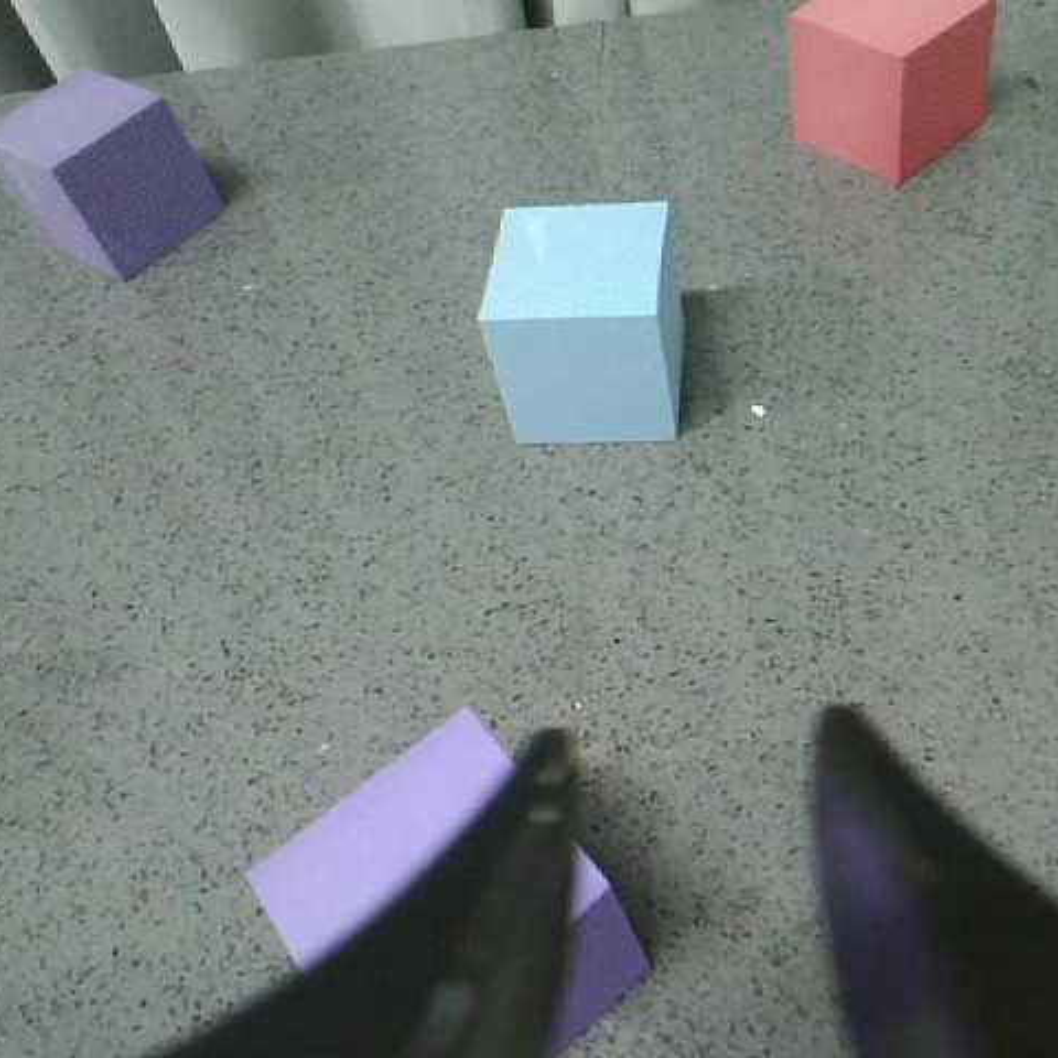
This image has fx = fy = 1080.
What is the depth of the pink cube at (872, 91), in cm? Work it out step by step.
True span ≈ 8.4 cm
Opposite edges: (794, 91), (986, 91)
Apparent span = 986 - 794 = 192 px
Depth = focal length × true span / apparent span = 1080 × 8.4 / 192 = 47.2 cm
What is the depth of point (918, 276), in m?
0.436
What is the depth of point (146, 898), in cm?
30.9
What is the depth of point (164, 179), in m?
0.488
